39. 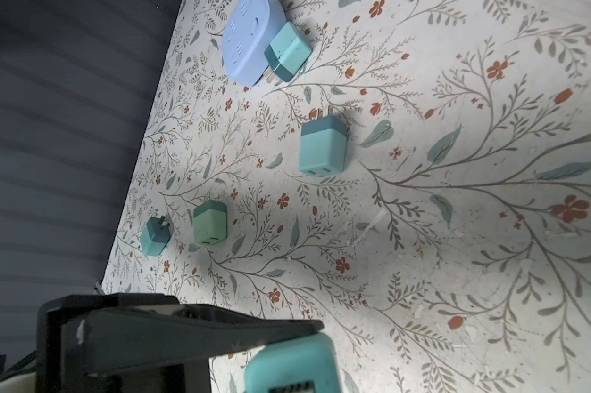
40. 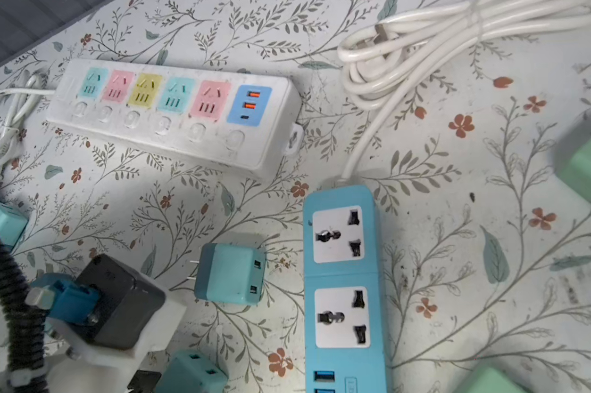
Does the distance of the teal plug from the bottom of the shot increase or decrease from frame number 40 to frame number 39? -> increase
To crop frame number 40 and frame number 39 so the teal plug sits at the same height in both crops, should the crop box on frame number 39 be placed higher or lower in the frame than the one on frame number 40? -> higher
